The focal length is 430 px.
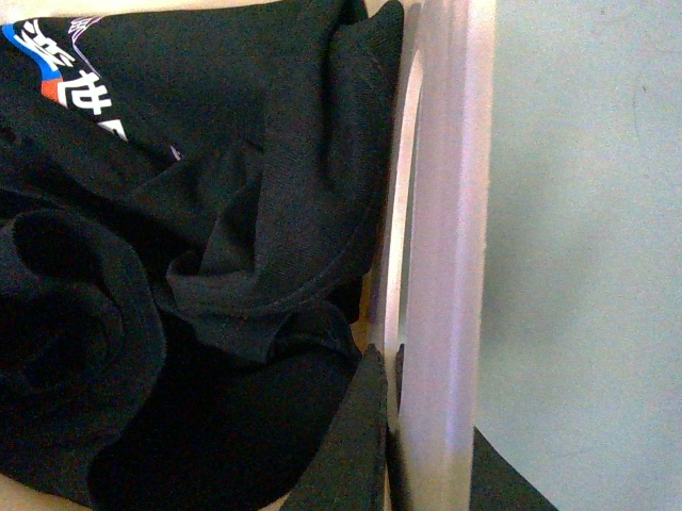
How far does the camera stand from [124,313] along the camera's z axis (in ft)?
0.66

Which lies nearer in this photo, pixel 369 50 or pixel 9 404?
pixel 369 50

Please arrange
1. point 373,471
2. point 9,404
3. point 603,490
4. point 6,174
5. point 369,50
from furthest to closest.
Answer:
point 603,490
point 6,174
point 9,404
point 369,50
point 373,471

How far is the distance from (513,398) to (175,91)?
0.892ft

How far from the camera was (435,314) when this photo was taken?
0.07 meters

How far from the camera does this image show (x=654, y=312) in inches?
10.85

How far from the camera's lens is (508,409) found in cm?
27.9

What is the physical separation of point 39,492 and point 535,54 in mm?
358

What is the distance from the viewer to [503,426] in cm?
28.0

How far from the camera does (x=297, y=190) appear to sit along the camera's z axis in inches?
5.06

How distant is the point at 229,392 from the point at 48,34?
0.714 feet

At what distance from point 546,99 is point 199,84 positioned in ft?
0.72

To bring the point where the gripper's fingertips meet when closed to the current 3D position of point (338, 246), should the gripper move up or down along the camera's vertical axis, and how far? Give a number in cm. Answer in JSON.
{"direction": "up", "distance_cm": 2.7}

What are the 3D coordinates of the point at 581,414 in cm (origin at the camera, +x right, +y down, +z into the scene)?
(15.8, 10.2, 27.7)

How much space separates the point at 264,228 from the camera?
13.2 cm

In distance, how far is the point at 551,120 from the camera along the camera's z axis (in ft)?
0.92

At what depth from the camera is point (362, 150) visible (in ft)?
0.42

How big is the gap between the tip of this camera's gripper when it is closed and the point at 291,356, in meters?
0.11

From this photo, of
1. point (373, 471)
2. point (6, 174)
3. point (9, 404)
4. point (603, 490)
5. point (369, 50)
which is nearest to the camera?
point (373, 471)

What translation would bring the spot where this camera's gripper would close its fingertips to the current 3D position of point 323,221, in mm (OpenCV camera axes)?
(-13, -34, 26)

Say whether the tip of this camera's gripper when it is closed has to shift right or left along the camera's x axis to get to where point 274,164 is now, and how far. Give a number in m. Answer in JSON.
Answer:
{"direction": "left", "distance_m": 0.029}

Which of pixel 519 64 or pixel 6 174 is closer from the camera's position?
pixel 6 174

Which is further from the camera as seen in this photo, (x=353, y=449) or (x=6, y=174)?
(x=6, y=174)

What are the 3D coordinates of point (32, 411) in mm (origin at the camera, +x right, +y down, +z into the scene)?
(-140, 69, 191)

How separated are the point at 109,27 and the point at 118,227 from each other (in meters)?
0.10

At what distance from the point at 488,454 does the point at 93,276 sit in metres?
0.20

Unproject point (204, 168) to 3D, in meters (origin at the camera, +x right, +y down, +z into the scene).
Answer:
(-0.075, -0.050, 0.232)
